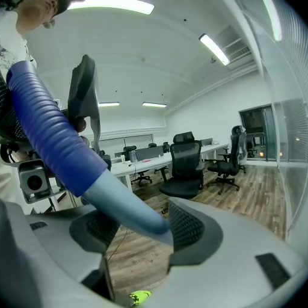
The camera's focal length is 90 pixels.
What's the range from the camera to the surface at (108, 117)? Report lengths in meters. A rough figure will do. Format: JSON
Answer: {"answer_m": 4.46}
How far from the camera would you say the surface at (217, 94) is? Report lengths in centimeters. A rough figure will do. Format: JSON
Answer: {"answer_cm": 313}
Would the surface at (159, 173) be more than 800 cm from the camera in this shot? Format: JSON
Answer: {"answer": false}
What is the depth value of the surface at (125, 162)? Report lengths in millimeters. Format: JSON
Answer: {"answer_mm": 2167}
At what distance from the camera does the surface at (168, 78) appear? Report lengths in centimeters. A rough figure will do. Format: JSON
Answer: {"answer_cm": 328}
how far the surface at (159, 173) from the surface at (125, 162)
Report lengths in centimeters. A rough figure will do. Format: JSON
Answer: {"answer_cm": 204}
